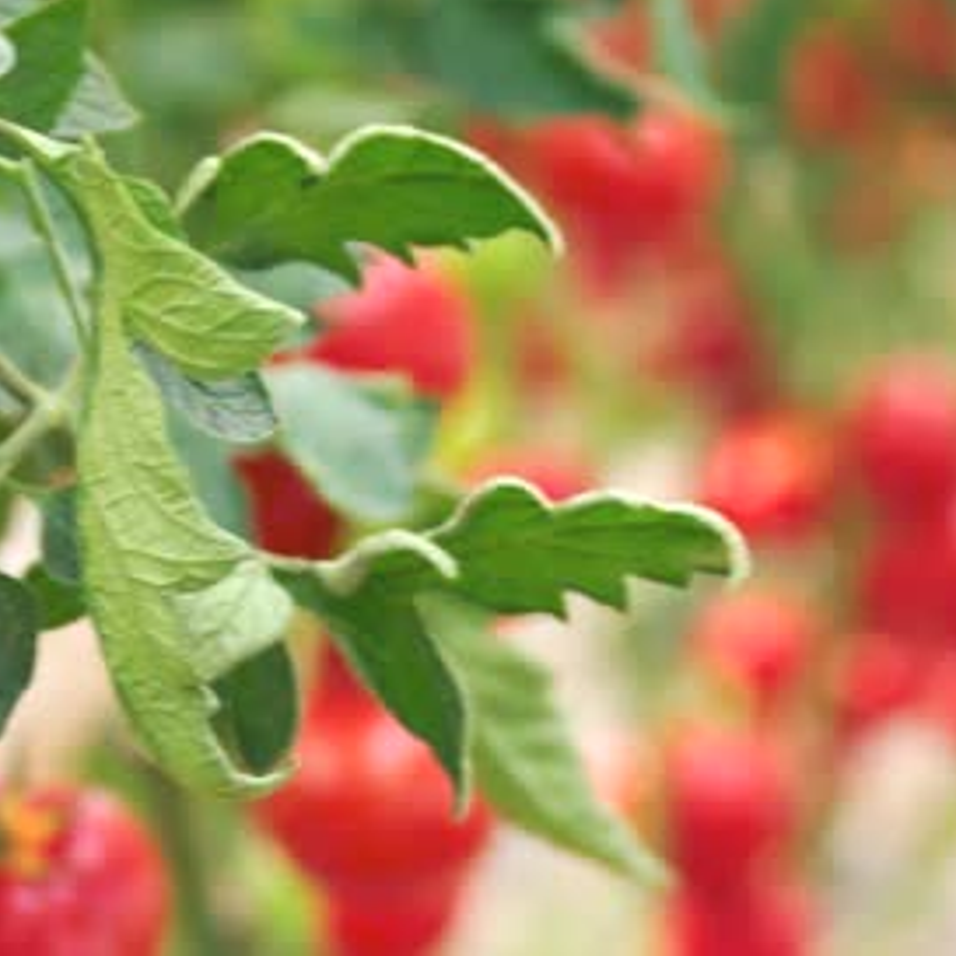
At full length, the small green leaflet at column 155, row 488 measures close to 3.9 inches.
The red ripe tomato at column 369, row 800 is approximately 2.1 inches in width.
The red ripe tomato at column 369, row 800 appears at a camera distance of 47.9 inches.
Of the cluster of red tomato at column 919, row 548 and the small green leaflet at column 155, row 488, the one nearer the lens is the small green leaflet.
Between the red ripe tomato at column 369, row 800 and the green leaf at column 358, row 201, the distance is 17.2 inches.
